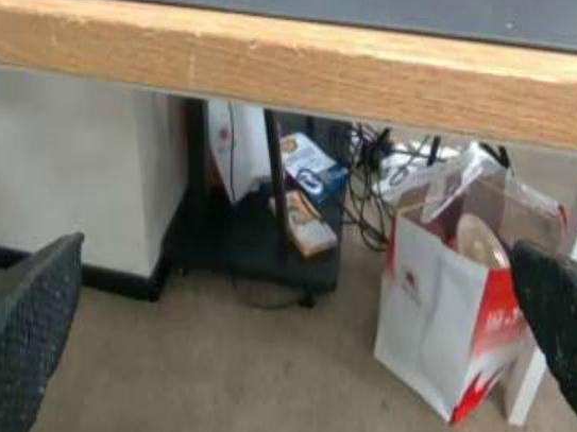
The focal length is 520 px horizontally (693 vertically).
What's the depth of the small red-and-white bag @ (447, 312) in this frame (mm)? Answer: 986 millimeters.
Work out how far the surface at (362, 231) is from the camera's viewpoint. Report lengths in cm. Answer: 146.7 centimeters.
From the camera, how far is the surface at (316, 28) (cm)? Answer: 22.6 centimeters.
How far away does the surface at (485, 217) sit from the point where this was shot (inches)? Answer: 44.5 inches.
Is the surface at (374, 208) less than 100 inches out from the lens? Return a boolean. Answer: True
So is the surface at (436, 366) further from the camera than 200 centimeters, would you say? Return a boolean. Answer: False
